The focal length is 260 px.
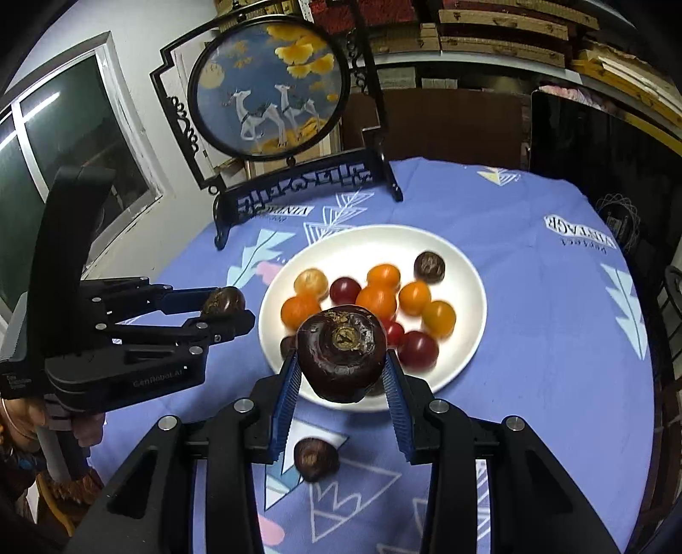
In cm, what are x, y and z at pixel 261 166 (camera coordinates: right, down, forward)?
(-47.2, -71.6, 134.8)

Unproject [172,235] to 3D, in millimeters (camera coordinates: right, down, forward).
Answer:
(-917, -295, 1178)

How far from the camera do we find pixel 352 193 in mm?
529

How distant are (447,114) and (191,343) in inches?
45.72

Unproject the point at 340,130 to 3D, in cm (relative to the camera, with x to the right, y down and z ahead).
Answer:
(-0.9, -75.9, 108.4)

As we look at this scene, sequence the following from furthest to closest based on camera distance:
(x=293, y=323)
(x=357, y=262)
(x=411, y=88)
(x=411, y=88), (x=357, y=262), (x=293, y=323)

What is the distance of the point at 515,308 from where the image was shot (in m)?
0.26

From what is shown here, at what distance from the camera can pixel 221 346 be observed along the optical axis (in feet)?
1.06

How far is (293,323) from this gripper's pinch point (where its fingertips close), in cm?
15.4

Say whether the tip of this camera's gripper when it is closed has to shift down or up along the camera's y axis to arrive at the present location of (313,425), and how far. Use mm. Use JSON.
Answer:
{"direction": "down", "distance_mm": 95}

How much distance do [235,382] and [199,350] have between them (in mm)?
195

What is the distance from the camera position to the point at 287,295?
333 millimetres

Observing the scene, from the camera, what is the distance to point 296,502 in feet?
0.59

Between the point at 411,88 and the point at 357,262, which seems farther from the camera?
the point at 411,88

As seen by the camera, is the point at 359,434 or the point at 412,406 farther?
the point at 359,434

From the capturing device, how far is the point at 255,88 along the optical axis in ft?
1.15

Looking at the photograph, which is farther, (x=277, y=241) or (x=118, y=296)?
(x=277, y=241)

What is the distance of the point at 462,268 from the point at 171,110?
572 mm

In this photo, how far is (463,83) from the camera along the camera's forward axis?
29.86 inches

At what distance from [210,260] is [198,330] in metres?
0.40

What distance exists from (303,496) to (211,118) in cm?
59.2

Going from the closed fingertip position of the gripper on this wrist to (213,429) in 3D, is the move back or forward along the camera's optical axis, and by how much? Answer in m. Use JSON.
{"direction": "back", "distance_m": 0.068}

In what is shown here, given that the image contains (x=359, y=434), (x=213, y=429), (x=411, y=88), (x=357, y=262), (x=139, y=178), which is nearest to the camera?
(x=213, y=429)

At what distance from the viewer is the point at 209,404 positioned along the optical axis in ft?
0.87

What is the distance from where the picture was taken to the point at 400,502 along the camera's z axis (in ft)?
0.54

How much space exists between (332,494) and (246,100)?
0.58 metres

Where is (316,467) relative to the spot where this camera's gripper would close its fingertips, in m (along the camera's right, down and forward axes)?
(-0.024, 0.114, 0.056)
